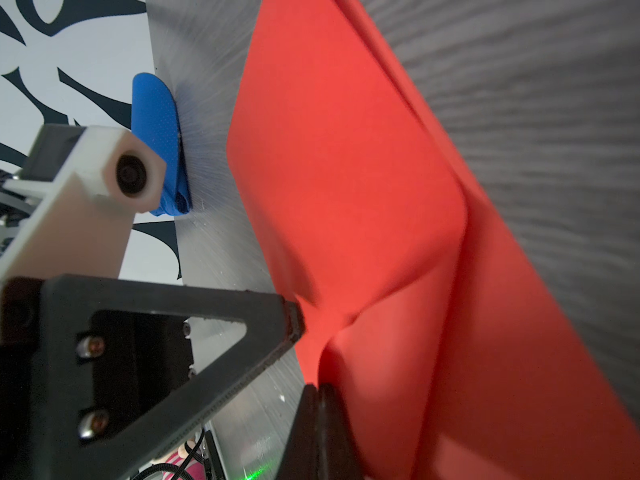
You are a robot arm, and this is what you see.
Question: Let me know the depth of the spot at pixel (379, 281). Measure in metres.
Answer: About 0.069 m

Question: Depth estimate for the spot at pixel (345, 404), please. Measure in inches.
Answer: About 3.2 in

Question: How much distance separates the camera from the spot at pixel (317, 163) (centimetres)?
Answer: About 8.0 cm

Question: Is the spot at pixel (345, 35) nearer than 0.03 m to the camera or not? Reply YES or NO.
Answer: NO

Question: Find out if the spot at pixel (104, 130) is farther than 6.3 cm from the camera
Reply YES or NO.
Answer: YES

